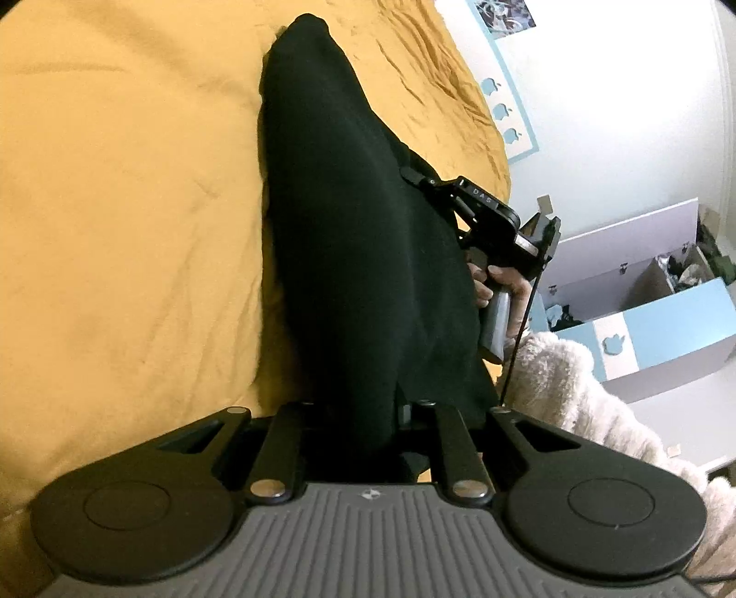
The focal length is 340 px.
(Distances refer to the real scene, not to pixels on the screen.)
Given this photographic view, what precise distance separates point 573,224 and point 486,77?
1.301m

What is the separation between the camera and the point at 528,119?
5.725 ft

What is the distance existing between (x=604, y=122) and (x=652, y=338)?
140.0 cm

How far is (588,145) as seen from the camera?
1.769 metres

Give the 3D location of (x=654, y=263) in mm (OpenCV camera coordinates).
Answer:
(1973, -318, 1795)

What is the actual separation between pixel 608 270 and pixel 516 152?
1.042m

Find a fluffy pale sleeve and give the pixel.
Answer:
(575,391)

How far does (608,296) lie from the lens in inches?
84.58

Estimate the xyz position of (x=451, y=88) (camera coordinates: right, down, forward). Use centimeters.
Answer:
(37.1, -104.5, 134.9)

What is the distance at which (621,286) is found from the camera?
204.9 cm

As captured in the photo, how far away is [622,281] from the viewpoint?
2.016m

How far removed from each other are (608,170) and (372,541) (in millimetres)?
2637

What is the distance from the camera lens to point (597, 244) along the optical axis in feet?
6.088

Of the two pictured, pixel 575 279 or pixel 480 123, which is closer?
pixel 480 123

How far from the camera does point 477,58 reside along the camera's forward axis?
1509 millimetres

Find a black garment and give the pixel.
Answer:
[350, 230]

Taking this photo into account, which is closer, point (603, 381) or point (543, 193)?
point (603, 381)

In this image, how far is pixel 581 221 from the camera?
220.6cm

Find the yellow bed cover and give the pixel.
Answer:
[115,207]

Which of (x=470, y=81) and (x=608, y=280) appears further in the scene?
(x=608, y=280)
